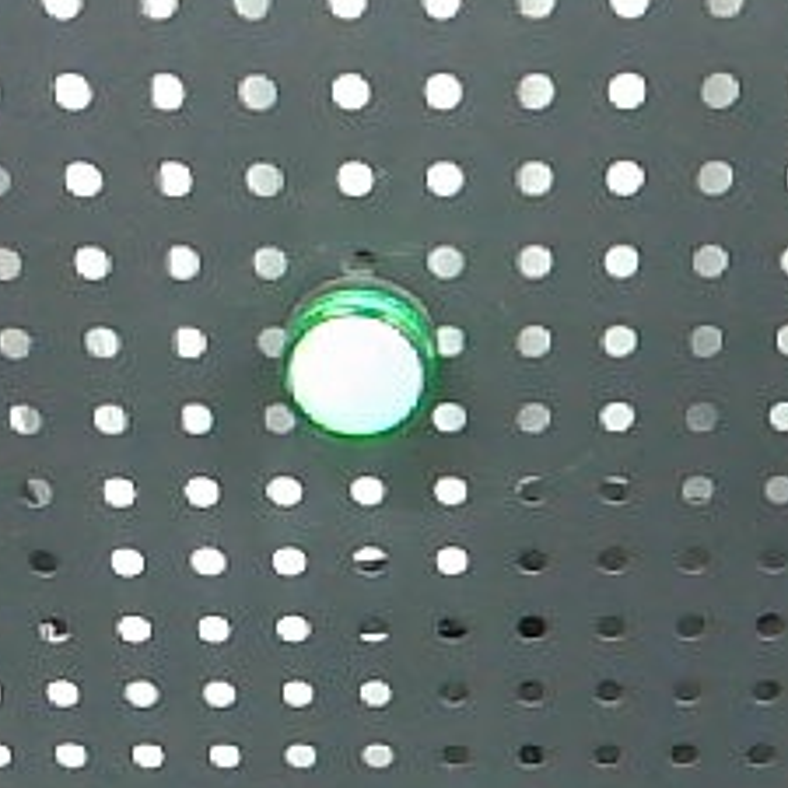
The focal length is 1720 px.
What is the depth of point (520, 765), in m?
0.358
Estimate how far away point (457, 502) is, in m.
0.331
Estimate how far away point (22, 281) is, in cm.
30.8
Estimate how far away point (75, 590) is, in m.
0.339
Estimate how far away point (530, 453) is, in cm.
32.6
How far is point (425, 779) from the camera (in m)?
0.360
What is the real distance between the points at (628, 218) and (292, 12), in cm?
6.8
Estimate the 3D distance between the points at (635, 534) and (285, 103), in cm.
10.6
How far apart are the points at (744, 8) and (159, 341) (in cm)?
11.9
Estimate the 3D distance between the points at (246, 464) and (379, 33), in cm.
8.7
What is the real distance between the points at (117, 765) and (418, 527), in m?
0.086
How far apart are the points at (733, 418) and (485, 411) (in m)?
0.046
